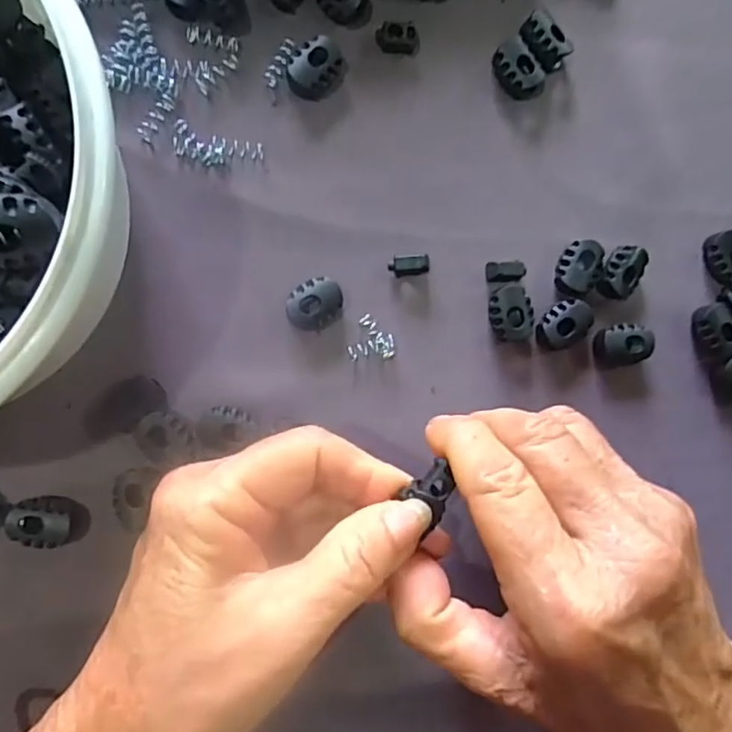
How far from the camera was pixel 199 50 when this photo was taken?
22.1 cm

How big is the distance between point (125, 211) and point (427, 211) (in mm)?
113

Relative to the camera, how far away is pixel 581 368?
24.4 cm

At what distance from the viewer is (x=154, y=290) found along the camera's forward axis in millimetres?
218

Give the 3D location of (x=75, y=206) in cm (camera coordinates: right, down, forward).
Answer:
(-7.2, -3.9, 14.5)

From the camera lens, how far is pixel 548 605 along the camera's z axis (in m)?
0.151

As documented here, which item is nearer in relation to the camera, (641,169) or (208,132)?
(208,132)

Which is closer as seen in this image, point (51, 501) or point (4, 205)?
point (4, 205)

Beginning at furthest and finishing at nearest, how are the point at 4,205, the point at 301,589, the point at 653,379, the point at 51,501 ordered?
the point at 653,379 → the point at 51,501 → the point at 301,589 → the point at 4,205

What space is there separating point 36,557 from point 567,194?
247mm

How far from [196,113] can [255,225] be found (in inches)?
1.86

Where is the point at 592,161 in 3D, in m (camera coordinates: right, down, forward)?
(0.095, -0.086, 0.247)

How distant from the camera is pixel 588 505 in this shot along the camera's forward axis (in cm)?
16.5

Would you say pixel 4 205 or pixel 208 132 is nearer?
pixel 4 205

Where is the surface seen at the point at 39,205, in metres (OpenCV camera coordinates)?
(-0.078, -0.038, 0.141)

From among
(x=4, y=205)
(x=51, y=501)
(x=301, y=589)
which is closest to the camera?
(x=4, y=205)

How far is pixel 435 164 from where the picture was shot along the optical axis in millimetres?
234

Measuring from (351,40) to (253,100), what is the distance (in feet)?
0.150

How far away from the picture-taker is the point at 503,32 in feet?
0.779

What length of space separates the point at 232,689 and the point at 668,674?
0.380 ft

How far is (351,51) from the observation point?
23.1cm

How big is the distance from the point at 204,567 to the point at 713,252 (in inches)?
9.08

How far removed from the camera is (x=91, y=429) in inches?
8.49
